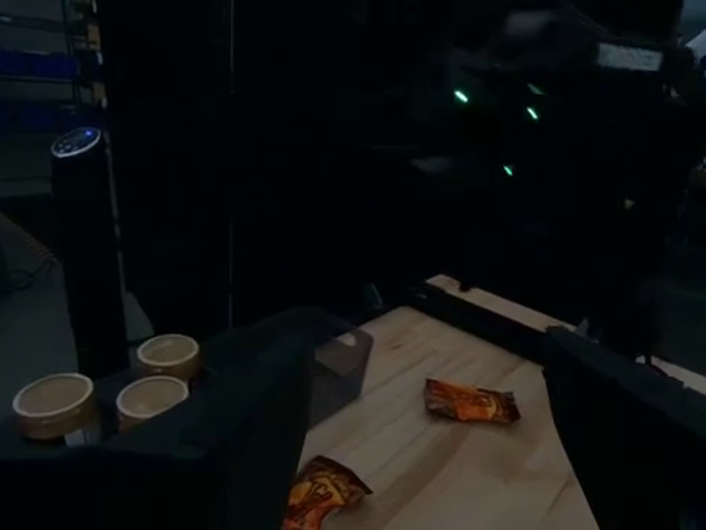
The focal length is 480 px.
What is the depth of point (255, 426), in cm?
7.1
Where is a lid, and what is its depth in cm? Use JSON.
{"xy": [152, 395], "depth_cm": 41.9}
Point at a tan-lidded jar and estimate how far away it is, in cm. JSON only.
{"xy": [53, 404], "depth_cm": 39.5}
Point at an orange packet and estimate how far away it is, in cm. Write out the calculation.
Position in the image: (465, 404)
Edge pixels: (423, 396), (518, 412)
Size in the image = sqrt((518 - 423)^2 + (412 - 396)^2) = 96 px
Physical size ≈ 12.7 cm
Distance from the camera = focal length * physical size / size in the image = 480 * 12.7 / 96 = 63.5 cm
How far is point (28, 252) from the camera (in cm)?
279.7
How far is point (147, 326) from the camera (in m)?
2.229
